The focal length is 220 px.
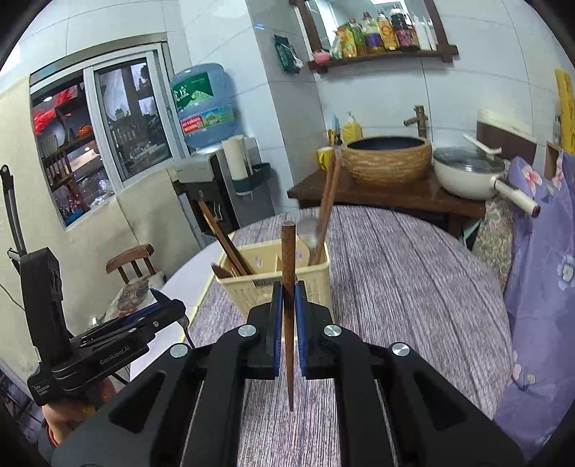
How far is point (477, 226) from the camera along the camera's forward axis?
0.534 m

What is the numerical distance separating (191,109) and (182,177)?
1.118 ft

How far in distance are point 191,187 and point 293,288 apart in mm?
1004

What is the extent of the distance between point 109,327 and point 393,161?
2.641 feet

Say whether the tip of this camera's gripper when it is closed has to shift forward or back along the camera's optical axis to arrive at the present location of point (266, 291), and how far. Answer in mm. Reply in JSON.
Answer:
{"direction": "forward", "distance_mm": 140}

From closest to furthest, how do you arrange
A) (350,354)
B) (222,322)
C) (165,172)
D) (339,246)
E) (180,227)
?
(350,354), (222,322), (339,246), (165,172), (180,227)

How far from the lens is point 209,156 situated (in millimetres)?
797

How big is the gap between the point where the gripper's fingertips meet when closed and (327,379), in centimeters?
22.2

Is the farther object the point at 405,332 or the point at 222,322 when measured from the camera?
the point at 222,322

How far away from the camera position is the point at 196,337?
37.0 cm

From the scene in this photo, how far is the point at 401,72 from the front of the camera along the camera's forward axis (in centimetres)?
74.0

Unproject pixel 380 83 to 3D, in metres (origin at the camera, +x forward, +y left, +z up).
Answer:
(0.837, -0.450, 0.728)

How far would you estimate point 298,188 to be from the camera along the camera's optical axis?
95.9 cm

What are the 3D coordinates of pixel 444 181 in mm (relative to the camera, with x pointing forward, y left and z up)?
(582, -514, 167)

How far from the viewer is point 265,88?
790 mm

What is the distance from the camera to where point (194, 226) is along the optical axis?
3.749ft

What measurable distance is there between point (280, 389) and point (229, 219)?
785 millimetres

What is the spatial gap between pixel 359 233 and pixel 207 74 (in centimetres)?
86.0

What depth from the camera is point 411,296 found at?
341 mm

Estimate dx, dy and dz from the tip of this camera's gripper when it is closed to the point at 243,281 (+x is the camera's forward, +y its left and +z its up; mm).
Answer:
(132, 56, -24)

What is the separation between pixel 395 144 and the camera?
87.4cm

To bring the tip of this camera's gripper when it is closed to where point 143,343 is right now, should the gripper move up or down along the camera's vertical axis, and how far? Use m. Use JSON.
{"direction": "down", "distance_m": 0.044}

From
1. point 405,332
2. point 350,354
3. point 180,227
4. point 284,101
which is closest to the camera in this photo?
point 350,354

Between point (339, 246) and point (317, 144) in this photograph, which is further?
point (317, 144)

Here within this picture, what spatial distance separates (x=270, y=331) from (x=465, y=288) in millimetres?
417

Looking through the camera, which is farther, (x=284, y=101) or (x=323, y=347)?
(x=284, y=101)

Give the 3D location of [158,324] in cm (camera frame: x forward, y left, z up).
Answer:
(15.1, 10.9, -7.8)
